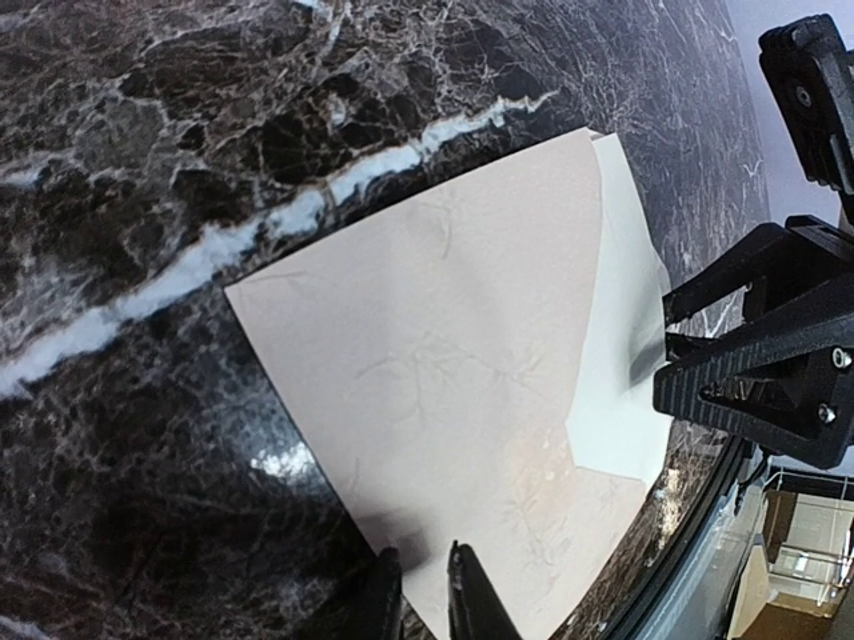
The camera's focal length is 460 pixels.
Operator: How far is the fingertip position from the cream envelope at pixel x=422, y=339, in m? Tell me briefly.
Robot: 0.051 m from the fingertips.
